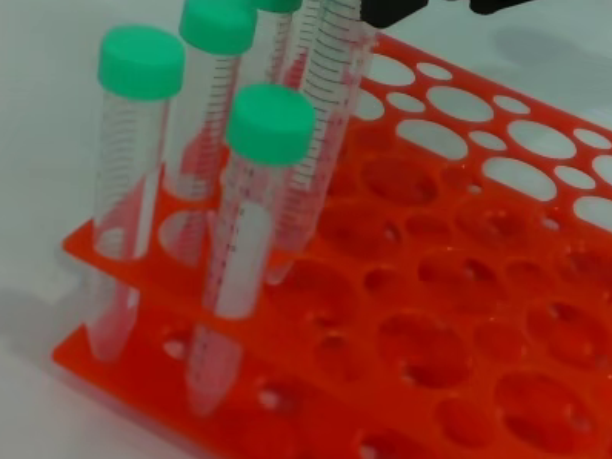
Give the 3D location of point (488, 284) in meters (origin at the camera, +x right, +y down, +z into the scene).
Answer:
(0.058, 0.018, 0.300)

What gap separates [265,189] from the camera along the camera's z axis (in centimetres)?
23.1

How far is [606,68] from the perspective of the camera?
1.862 ft

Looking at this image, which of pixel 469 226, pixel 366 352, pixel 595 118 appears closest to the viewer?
pixel 366 352

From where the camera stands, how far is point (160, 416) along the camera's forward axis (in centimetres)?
27.9

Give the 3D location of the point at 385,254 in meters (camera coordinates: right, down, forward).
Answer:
(0.025, 0.008, 0.293)

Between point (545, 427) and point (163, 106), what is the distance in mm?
143

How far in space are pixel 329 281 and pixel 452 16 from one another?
340 millimetres

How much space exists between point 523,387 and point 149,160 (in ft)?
0.407

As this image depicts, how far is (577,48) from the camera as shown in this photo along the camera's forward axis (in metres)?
0.581

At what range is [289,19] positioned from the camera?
293 mm

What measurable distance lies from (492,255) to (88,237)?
130 millimetres

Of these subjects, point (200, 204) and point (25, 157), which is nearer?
point (200, 204)

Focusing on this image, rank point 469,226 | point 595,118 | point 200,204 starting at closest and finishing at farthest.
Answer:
point 200,204 < point 469,226 < point 595,118

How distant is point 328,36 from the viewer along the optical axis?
0.255 meters

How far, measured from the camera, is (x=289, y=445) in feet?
0.921

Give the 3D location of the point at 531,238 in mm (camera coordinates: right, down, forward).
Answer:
(79, 3, 329)

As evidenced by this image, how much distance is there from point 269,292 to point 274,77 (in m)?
0.075

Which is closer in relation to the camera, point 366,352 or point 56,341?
point 366,352

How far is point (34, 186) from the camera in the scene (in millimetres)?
359

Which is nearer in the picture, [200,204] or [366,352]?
[366,352]

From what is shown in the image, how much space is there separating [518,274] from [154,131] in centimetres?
13.5

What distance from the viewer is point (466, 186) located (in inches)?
13.48
